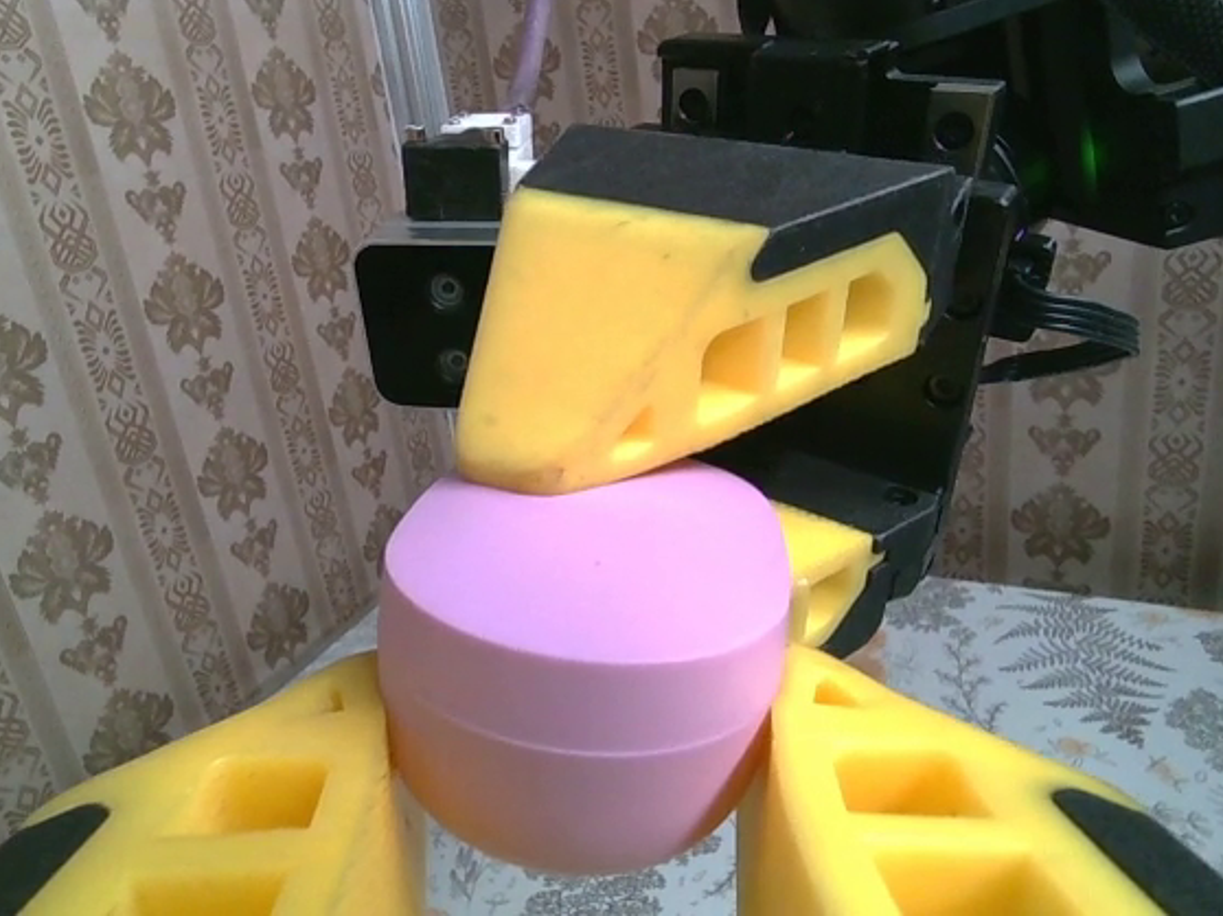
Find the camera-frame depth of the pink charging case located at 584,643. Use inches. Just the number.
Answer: 2.6
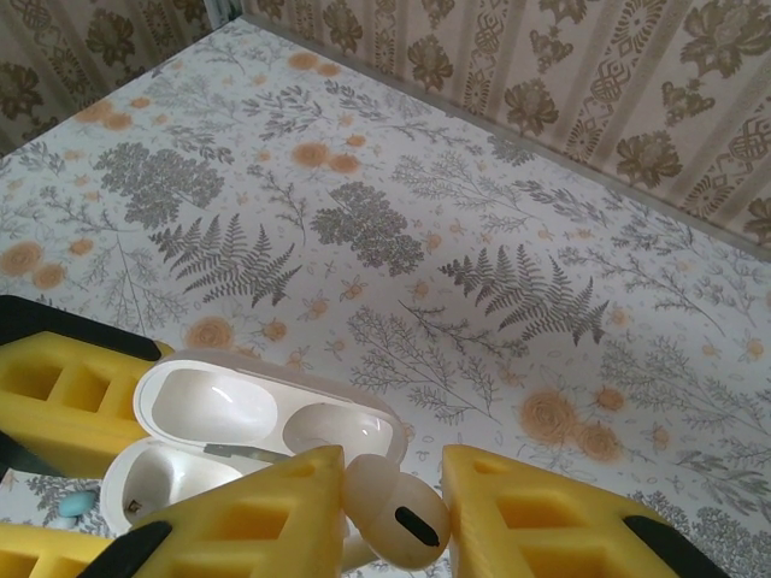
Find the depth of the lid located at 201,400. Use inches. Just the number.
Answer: 3.9
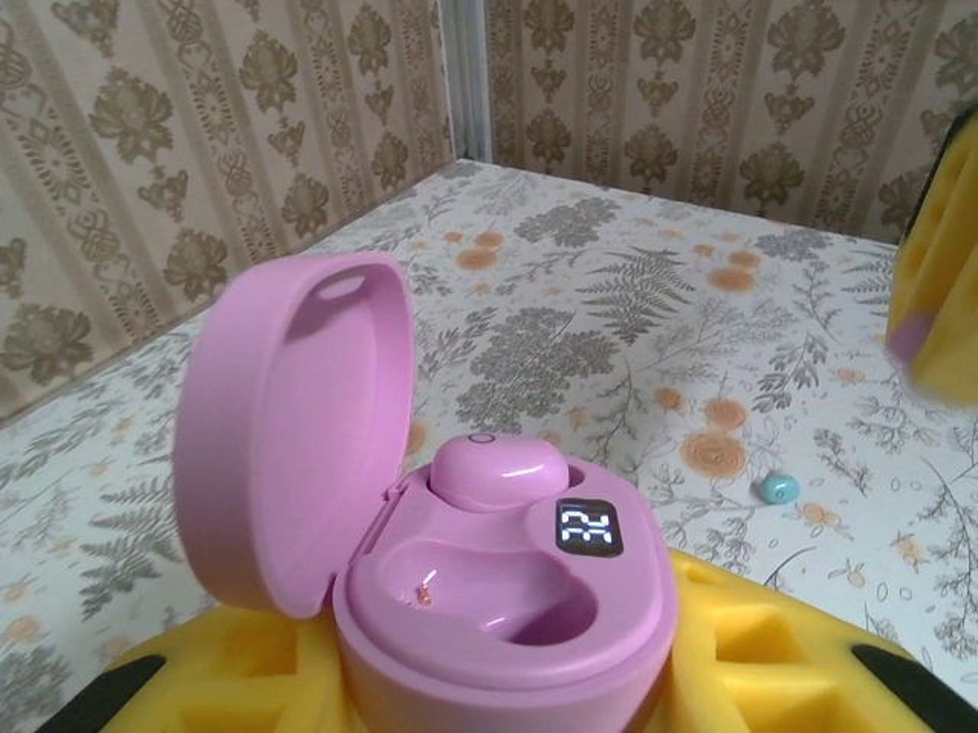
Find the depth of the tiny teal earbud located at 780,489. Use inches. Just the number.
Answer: 13.5
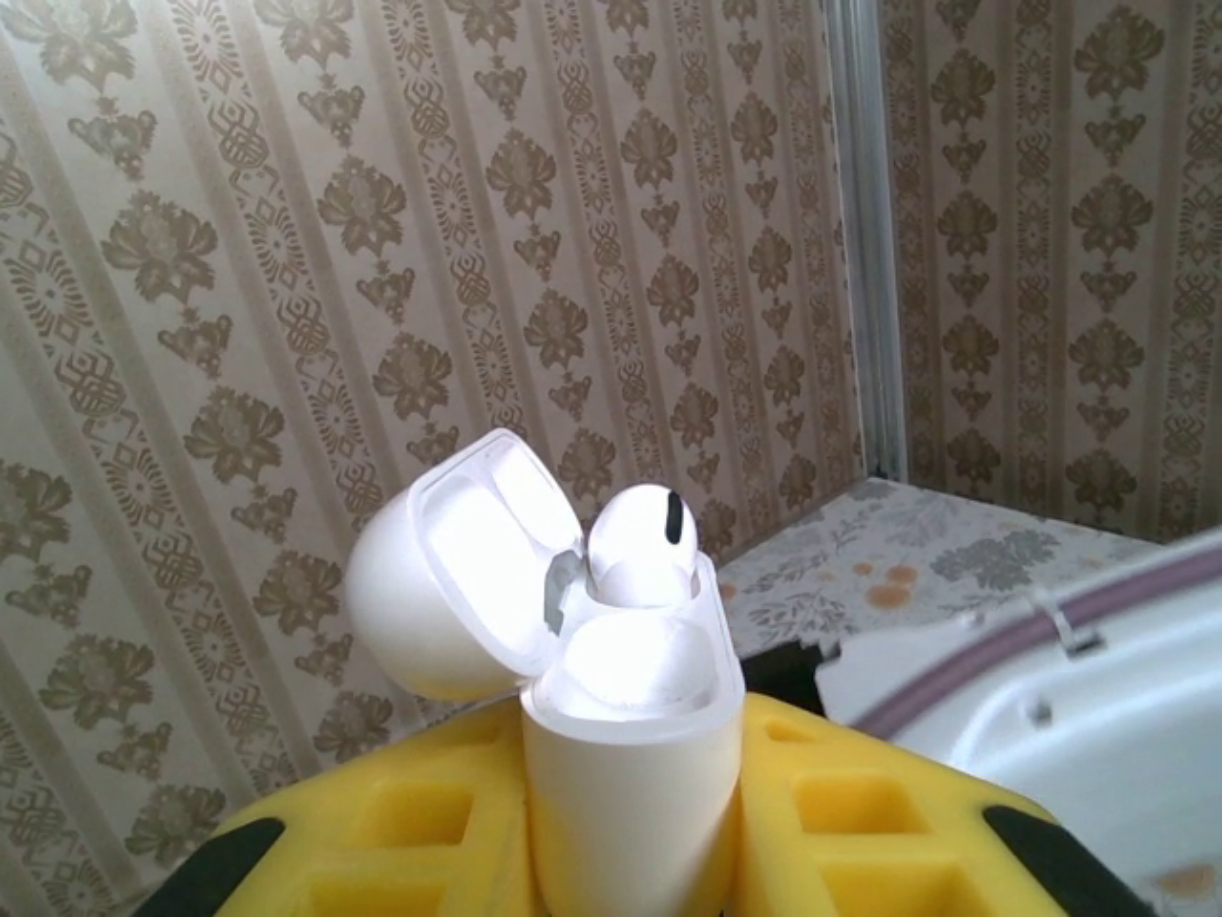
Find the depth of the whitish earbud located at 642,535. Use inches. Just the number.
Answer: 3.7
